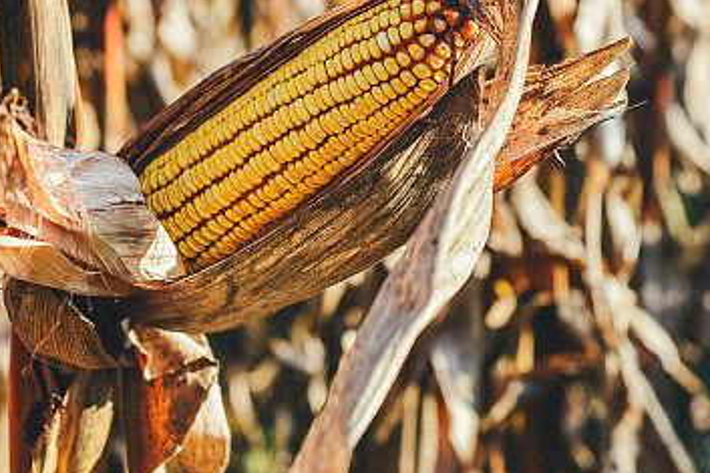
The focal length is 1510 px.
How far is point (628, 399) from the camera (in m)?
1.084
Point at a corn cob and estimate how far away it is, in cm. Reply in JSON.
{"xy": [306, 123], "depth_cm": 57.5}
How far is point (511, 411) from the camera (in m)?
1.110
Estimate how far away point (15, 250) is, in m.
0.548
